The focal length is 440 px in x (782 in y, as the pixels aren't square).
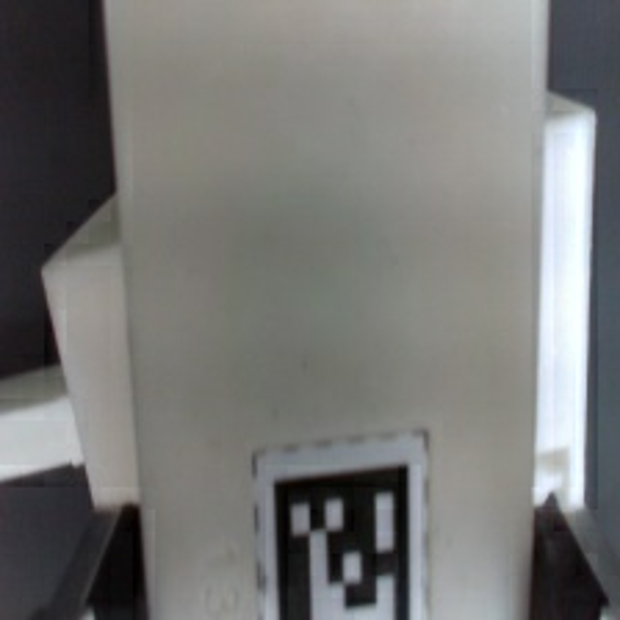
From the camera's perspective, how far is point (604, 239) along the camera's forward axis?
0.766ft

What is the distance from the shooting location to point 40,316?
242 millimetres

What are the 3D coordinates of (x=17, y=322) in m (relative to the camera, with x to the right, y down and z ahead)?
(-0.164, 0.005, 0.243)

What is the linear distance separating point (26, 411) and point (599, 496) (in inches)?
12.66

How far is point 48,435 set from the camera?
22.5 cm

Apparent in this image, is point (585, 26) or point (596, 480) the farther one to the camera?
point (596, 480)

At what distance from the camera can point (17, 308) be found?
24.1 cm

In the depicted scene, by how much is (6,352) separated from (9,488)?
0.049 m

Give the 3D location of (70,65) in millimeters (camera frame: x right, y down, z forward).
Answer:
(-121, -67, 218)

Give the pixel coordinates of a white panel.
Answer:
(319, 250)

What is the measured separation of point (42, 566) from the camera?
0.888ft

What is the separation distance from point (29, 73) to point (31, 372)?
0.091 metres

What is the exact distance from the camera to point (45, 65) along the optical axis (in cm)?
21.8

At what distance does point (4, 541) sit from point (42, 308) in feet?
0.308

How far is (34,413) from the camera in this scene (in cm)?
22.3

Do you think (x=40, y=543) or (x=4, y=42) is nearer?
(x=4, y=42)

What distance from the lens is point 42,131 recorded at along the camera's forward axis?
22.4 cm
